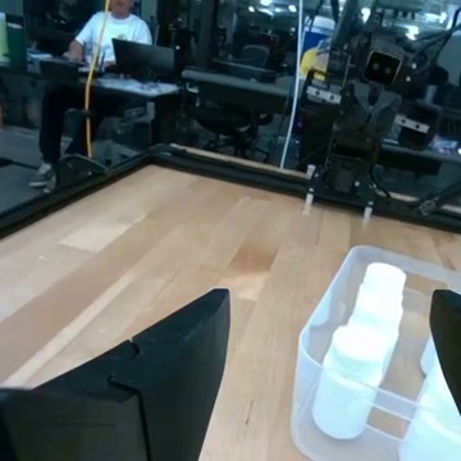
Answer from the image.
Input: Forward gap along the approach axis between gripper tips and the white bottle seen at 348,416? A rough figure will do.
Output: The white bottle seen at 348,416 is 10 centimetres ahead.
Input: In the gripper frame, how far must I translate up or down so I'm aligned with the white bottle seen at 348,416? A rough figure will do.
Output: It's 14 centimetres down.
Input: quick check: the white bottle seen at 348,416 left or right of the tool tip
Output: The answer is right.
